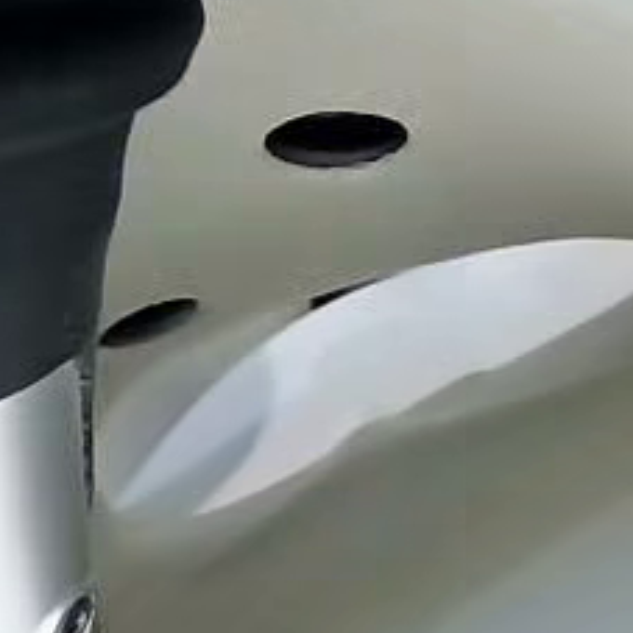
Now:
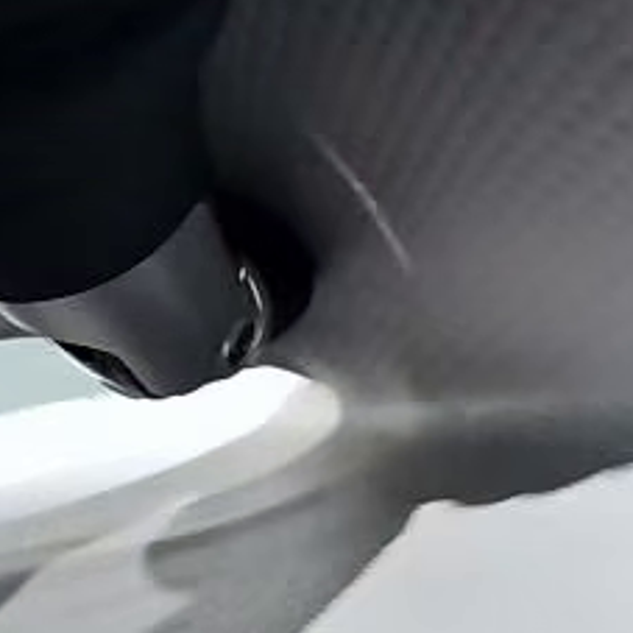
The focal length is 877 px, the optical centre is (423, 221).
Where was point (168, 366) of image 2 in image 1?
on the gripper
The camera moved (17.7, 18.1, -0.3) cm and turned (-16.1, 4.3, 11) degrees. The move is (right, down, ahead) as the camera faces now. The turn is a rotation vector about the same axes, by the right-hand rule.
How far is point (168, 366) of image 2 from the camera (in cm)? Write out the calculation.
In image 1: it moves with the camera, so can't triangulate
Estimated depth ≈ 9.8 cm
